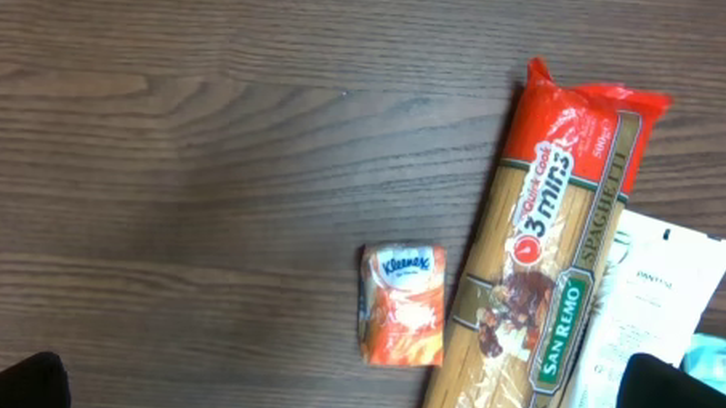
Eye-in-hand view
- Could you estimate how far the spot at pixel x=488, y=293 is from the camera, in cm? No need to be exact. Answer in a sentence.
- The spot at pixel x=488, y=293 appears at a camera distance of 33 centimetres.
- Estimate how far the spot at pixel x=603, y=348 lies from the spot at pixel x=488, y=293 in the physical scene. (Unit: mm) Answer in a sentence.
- The distance separating the spot at pixel x=488, y=293 and the spot at pixel x=603, y=348 is roughly 81 millimetres.
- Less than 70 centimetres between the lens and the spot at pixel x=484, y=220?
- Yes.
